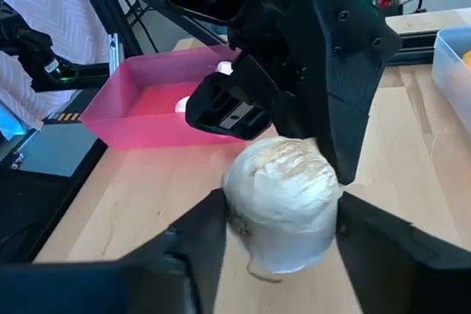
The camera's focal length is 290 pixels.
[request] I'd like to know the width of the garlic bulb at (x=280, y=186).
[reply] around 4.1cm
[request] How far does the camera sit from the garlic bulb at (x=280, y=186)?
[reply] around 9.9cm
